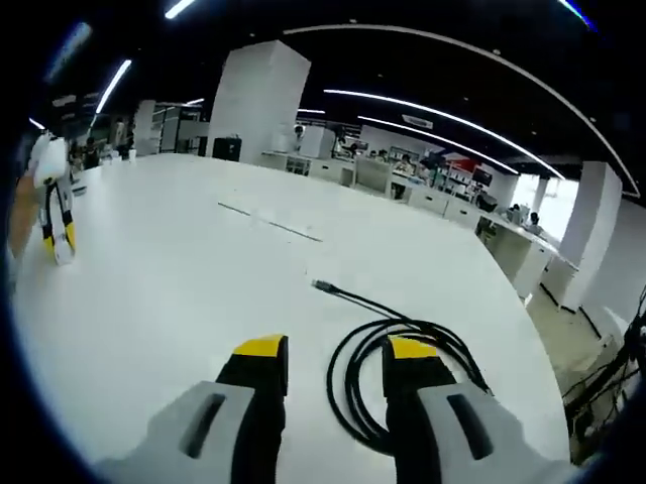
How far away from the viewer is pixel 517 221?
2568 millimetres

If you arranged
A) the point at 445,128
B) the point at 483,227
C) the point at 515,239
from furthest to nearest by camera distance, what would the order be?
the point at 445,128 > the point at 483,227 > the point at 515,239

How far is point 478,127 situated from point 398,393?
523.7 cm

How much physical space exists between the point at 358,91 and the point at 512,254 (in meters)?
4.349

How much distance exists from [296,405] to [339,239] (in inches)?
12.50

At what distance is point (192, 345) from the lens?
0.141 metres

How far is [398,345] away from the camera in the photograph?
0.091 metres

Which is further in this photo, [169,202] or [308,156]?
[308,156]

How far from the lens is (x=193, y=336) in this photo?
0.489 feet

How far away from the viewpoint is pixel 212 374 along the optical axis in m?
0.125

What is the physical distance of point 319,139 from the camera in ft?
7.568

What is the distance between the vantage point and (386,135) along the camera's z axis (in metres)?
4.730

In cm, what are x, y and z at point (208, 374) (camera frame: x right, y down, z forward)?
(-9.9, 10.1, 12.3)

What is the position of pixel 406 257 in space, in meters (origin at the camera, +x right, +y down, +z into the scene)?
(0.141, 0.022, 0.402)

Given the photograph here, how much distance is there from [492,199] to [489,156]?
107.54 inches

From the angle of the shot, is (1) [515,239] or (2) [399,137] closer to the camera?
(1) [515,239]

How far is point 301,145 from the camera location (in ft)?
8.082

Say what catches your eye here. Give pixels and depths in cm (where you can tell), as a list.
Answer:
- black Type-C cable (352,385)
- white desk (182,282): 20.3 cm
